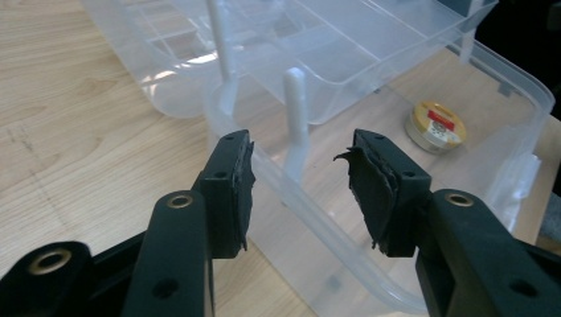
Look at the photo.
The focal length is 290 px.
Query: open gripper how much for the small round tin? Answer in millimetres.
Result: Looks like 63 millimeters.
